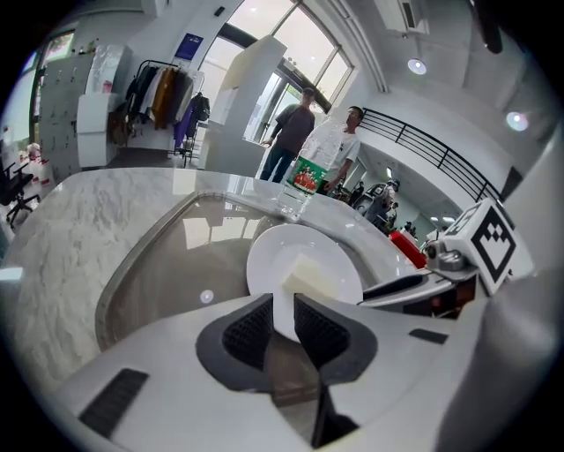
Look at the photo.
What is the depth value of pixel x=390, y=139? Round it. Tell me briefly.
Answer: 305cm or so.
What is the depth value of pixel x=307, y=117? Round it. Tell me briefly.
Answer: 146cm or so.
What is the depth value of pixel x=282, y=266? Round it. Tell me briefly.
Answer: 14cm or so.
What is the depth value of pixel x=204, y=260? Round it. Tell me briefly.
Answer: 12cm or so.
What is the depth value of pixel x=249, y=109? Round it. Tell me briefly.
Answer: 109cm or so.
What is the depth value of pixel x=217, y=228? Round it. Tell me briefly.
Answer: 16cm or so.
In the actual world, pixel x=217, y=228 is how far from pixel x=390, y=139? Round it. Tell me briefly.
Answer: Roughly 523cm.
